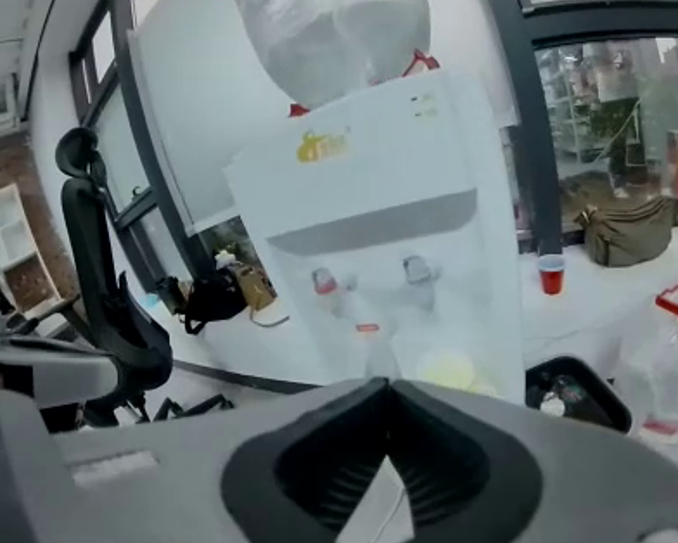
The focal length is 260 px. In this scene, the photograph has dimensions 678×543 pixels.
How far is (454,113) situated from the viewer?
6.73 inches

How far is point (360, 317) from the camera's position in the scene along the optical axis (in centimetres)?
36.1

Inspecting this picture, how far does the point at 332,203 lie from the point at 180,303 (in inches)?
57.53

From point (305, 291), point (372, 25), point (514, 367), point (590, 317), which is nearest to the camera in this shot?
point (372, 25)

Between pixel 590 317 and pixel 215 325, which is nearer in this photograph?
pixel 590 317

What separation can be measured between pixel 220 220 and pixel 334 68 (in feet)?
3.93

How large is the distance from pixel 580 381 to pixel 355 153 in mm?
739

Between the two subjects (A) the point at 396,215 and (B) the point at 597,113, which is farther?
(B) the point at 597,113

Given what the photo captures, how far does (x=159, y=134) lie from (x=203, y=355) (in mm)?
1203

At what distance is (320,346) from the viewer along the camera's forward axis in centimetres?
39.1

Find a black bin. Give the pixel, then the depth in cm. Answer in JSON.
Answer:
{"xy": [583, 396], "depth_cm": 43.7}

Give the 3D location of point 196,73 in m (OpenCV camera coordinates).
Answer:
(-0.678, -0.867, 0.951)

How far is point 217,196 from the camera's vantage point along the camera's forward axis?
1.23 meters

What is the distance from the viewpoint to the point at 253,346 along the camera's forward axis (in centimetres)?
102.1

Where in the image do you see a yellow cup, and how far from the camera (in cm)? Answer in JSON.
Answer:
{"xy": [450, 374], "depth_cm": 30.2}

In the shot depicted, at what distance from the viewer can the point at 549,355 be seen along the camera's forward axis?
531mm

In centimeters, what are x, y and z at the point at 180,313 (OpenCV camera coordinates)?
(-86.1, 23.4, 134.9)

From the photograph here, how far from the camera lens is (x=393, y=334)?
1.147ft

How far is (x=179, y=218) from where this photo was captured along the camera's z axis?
4.530 ft
